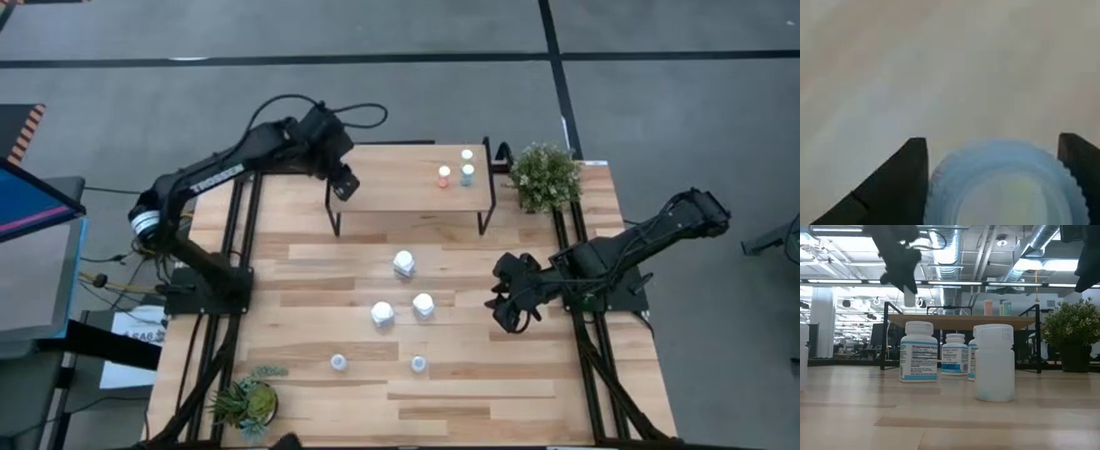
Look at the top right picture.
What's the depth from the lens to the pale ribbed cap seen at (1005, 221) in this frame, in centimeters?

Around 8.7 cm.

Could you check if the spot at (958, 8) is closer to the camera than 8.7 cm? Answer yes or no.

No

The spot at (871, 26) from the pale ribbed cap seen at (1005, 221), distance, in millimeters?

I'd say 116 mm.

